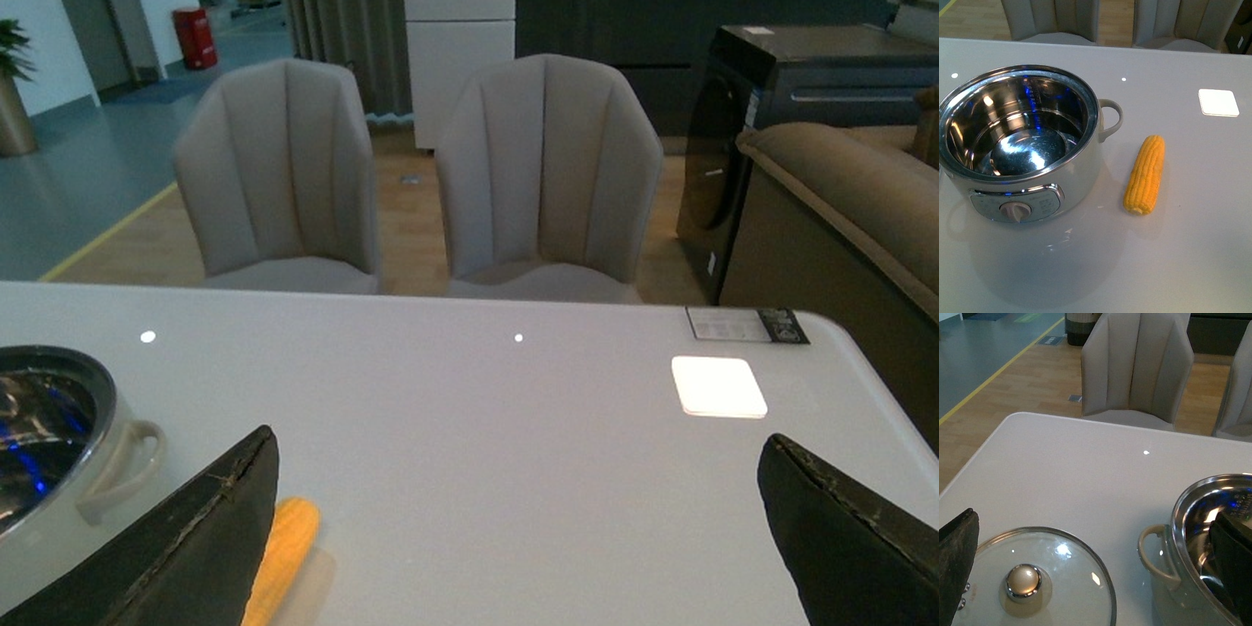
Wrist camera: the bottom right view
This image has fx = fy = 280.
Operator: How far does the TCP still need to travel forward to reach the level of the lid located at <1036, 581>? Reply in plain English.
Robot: Along the tool axis, the lid located at <1036, 581> sits beyond the tool tip by 5.8 in.
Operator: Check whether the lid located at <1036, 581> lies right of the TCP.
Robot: no
